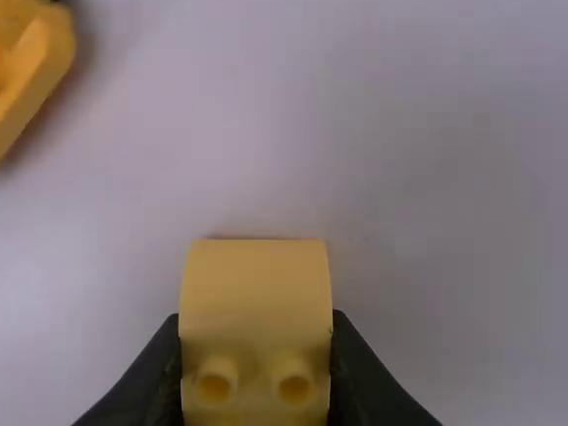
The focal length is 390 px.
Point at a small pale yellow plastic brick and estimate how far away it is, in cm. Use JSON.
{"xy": [257, 303], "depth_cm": 7.9}
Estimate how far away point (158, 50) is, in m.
0.09
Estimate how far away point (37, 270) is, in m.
0.10
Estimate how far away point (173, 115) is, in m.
0.09
